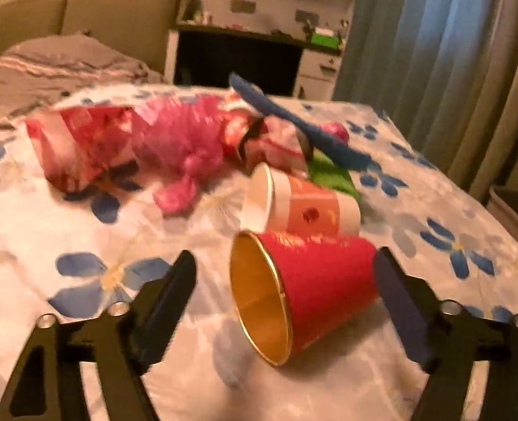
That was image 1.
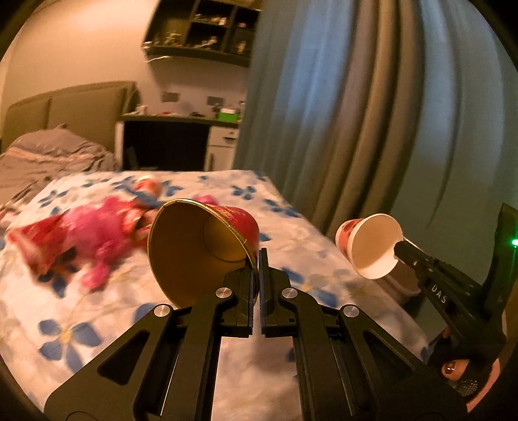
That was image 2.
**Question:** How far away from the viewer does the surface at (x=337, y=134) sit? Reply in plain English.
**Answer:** The range from the camera to the surface at (x=337, y=134) is 59.8 centimetres.

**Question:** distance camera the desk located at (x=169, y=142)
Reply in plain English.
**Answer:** The estimated depth of the desk located at (x=169, y=142) from the camera is 145.9 centimetres.

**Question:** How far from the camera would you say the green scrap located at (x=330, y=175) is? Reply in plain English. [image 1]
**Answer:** The green scrap located at (x=330, y=175) has a depth from the camera of 28.7 centimetres.

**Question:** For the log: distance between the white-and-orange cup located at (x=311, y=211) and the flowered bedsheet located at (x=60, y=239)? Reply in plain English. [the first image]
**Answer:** The white-and-orange cup located at (x=311, y=211) and the flowered bedsheet located at (x=60, y=239) are 20.9 centimetres apart.

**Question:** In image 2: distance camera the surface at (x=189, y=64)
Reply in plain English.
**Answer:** From the lens, the surface at (x=189, y=64) is about 148.6 centimetres away.

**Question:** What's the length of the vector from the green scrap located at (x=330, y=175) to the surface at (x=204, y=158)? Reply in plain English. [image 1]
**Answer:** Taking depth into account, the green scrap located at (x=330, y=175) and the surface at (x=204, y=158) are 13.4 centimetres apart.

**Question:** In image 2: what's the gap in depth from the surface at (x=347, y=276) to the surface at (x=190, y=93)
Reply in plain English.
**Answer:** Depth-wise, the surface at (x=190, y=93) exceeds the surface at (x=347, y=276) by 131.6 centimetres.

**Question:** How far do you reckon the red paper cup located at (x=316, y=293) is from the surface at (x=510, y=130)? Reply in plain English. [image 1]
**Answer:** The direct distance between the red paper cup located at (x=316, y=293) and the surface at (x=510, y=130) works out to 57.3 centimetres.

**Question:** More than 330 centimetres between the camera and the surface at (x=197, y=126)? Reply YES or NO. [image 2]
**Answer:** NO

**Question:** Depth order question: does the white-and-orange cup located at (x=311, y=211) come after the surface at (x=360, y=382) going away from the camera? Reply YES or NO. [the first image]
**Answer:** YES

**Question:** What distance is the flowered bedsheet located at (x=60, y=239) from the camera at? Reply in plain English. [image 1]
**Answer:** From where the picture was taken, the flowered bedsheet located at (x=60, y=239) is about 19.3 centimetres away.

